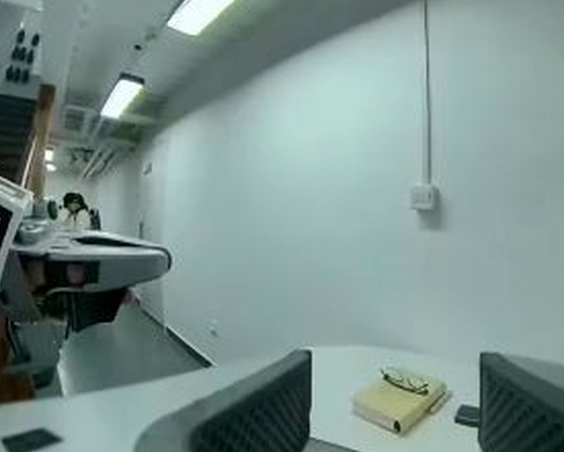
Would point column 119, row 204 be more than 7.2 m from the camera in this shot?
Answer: No.
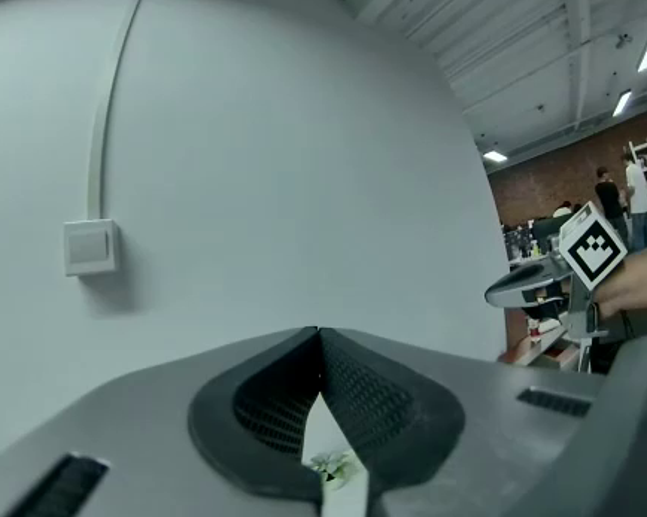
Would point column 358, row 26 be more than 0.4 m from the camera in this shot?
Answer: Yes.
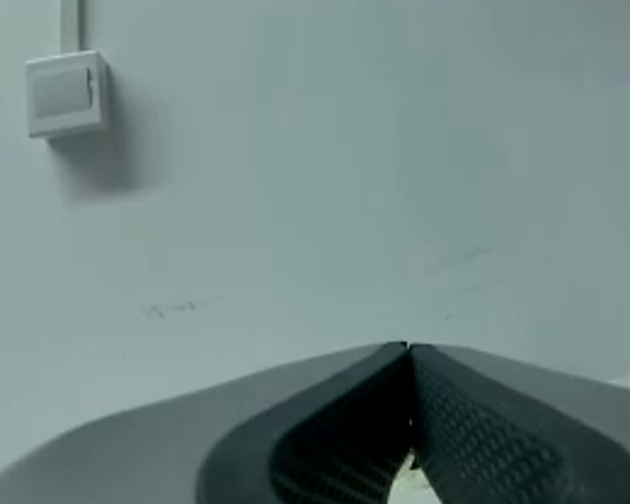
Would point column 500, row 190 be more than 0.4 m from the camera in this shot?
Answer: Yes.
